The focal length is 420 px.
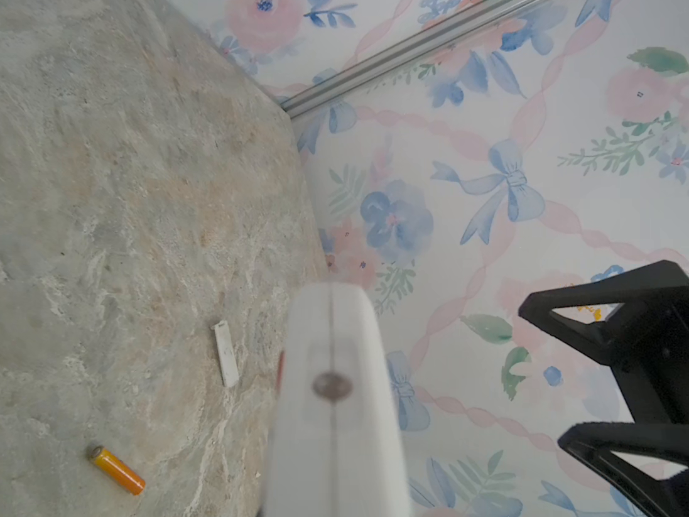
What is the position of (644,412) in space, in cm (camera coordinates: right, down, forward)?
(15.9, 7.7, 23.1)

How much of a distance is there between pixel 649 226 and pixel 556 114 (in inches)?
9.00

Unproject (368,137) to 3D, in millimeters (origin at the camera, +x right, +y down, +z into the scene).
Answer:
(46, -227, 856)

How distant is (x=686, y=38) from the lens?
700mm

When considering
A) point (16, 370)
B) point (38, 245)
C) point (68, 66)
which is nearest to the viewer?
point (16, 370)

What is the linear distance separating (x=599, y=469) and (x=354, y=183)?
2.337 ft

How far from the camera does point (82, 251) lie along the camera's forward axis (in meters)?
0.30

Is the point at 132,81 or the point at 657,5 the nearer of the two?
the point at 132,81

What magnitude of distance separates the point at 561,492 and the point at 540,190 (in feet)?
1.57

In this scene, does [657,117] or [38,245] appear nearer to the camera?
[38,245]

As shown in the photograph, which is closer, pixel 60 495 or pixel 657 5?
pixel 60 495

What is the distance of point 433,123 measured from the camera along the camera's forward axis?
0.82m

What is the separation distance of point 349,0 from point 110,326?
1.938 ft

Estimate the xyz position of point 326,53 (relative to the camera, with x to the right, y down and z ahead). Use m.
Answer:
(-0.036, -0.350, 0.773)

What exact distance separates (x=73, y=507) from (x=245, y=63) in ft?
2.17

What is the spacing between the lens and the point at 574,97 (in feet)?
2.44

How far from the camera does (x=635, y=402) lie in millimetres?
237

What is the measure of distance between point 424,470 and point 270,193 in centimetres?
55.0

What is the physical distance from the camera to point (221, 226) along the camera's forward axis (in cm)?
49.2

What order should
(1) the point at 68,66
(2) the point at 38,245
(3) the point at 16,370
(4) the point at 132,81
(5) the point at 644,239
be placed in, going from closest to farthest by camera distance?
1. (3) the point at 16,370
2. (2) the point at 38,245
3. (1) the point at 68,66
4. (4) the point at 132,81
5. (5) the point at 644,239

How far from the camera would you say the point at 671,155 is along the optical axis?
2.278ft

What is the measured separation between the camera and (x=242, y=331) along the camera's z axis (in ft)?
1.55

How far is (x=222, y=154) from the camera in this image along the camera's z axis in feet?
1.77
